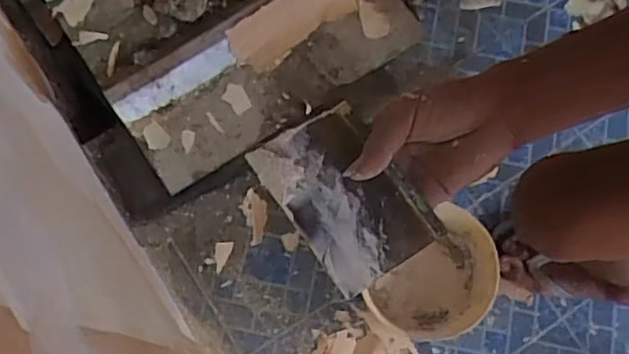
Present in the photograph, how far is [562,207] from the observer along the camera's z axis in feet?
1.72

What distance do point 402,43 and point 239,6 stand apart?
26.8 cm

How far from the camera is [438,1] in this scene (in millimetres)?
1098

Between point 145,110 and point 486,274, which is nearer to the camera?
point 486,274

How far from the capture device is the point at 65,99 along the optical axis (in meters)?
1.04

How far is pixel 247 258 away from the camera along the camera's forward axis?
3.082 feet

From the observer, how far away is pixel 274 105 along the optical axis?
1.00m

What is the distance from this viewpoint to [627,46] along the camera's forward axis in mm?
430

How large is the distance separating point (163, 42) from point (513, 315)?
662 mm

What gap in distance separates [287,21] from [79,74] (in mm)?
334

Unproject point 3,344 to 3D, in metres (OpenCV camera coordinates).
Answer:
(-0.141, 0.076, 0.297)

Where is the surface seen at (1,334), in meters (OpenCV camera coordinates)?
(-0.144, 0.072, 0.302)

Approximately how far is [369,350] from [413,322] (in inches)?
2.94

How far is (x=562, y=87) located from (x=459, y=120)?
0.07m

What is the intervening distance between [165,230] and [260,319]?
0.618 feet

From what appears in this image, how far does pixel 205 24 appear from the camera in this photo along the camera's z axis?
1026 millimetres

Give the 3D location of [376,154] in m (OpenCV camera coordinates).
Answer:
(0.042, -0.015, 0.439)

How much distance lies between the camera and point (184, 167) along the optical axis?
3.180ft

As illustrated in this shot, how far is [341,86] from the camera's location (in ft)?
3.34

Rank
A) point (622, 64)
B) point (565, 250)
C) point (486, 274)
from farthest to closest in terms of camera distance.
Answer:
point (486, 274)
point (565, 250)
point (622, 64)

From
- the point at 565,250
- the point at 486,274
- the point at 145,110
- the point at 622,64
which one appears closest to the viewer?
the point at 622,64

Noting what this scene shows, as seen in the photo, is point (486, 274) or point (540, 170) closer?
point (540, 170)

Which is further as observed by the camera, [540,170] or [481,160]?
[540,170]
